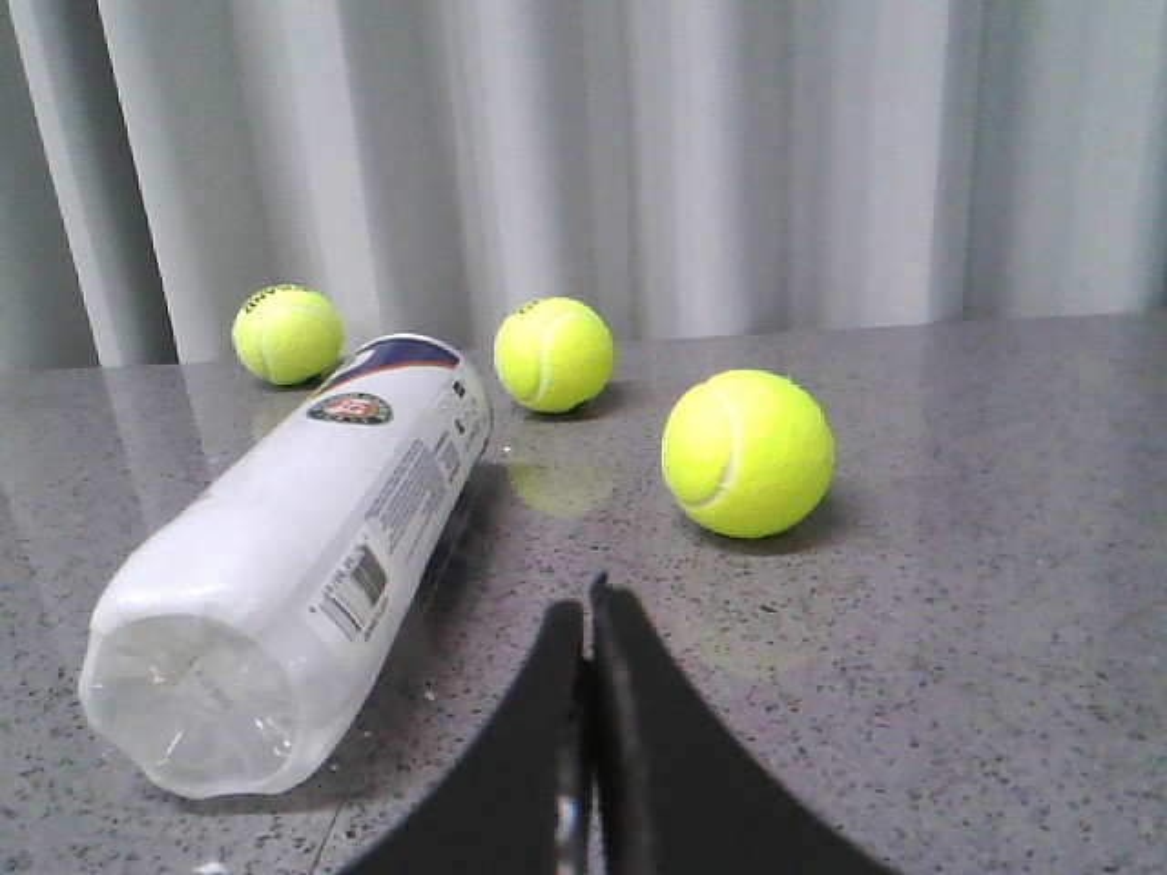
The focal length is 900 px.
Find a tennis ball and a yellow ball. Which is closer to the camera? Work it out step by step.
Tennis ball: pixel (748, 445), depth ≈ 33.3 cm
Yellow ball: pixel (289, 329), depth ≈ 58.3 cm
Depths: 33.3 < 58.3
Closer: tennis ball
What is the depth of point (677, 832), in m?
0.065
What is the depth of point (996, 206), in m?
0.651
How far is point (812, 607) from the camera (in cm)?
31.1
